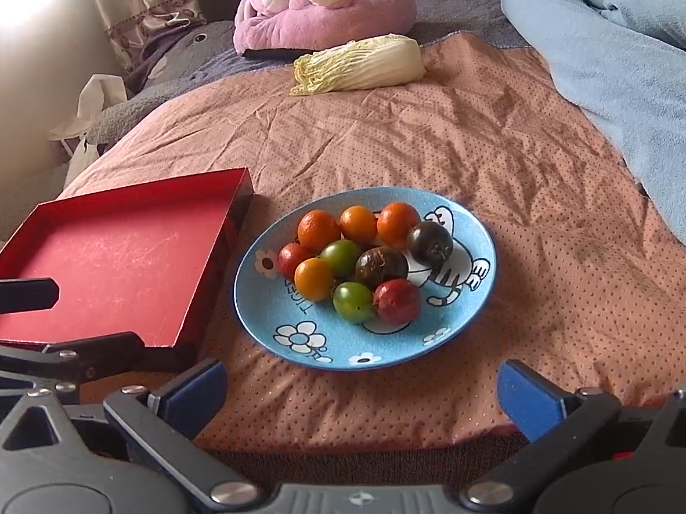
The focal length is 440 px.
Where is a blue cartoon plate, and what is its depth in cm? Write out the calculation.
Position in the image: (298, 329)
Edges: (234, 295), (495, 262)
Span in the image = sqrt((495 - 234)**2 + (295 - 262)**2) = 263 px
Physical span ~ 19.8 cm
Distance from the camera = focal length * physical span / span in the image = 440 * 19.8 / 263 = 33.1 cm
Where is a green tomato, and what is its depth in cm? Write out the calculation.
Position in the image: (352, 300)
Edges: (350, 282), (355, 323)
Span in the image = sqrt((355 - 350)**2 + (323 - 282)**2) = 41 px
Physical span ~ 3.0 cm
Distance from the camera = focal length * physical span / span in the image = 440 * 3.0 / 41 = 32.2 cm
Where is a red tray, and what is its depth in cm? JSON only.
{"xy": [136, 259], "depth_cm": 40.8}
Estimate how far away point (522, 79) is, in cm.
52.8
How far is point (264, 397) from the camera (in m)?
0.281
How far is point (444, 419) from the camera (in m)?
0.247
